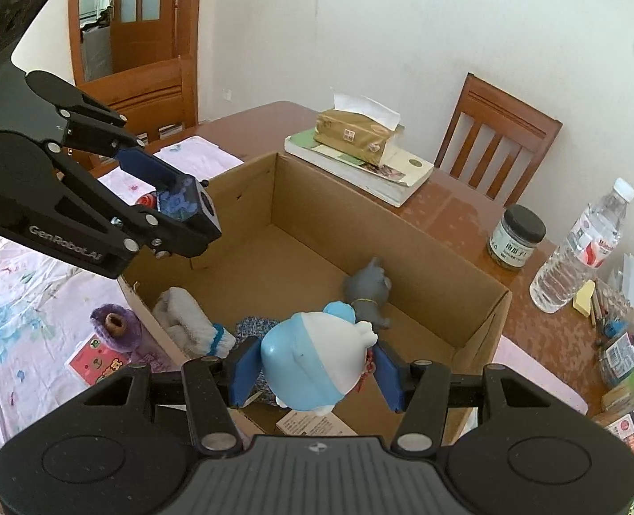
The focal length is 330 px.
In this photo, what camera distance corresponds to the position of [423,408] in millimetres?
69

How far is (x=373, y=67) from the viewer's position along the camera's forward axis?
1215mm

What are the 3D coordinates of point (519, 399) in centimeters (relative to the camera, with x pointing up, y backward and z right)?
(-3.8, -7.2, 5.6)

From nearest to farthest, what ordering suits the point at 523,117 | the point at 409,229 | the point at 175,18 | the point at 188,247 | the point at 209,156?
the point at 188,247 → the point at 409,229 → the point at 209,156 → the point at 523,117 → the point at 175,18

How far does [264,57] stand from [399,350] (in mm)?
1710

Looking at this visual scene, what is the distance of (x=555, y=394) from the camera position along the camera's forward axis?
296 millimetres

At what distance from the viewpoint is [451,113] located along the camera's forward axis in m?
1.121

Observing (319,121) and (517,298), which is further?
(319,121)

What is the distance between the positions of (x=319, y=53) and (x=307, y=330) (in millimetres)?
1545

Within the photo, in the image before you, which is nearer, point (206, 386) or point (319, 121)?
point (206, 386)

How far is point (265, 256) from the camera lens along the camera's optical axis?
38.4 cm

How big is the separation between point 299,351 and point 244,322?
173mm

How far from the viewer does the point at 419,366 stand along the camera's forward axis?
0.314ft

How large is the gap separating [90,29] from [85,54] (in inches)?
11.15

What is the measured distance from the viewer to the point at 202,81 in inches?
75.48

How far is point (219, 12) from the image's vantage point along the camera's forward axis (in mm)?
1502

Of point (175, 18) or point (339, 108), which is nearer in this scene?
point (339, 108)

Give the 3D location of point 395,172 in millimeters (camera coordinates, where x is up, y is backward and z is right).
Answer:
(142, -531, 130)

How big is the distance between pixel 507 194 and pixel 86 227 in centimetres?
125.9

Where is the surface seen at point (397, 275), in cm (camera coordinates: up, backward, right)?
(-1.8, -33.2, 8.2)

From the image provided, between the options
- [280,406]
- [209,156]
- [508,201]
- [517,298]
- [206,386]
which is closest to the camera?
[206,386]

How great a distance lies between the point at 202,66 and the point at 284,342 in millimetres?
2264

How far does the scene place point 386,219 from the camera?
1.012ft
